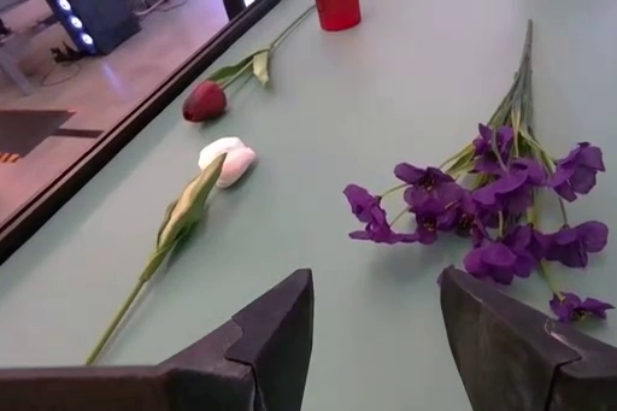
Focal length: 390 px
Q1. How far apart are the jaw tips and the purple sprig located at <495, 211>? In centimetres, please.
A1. about 12.1 cm

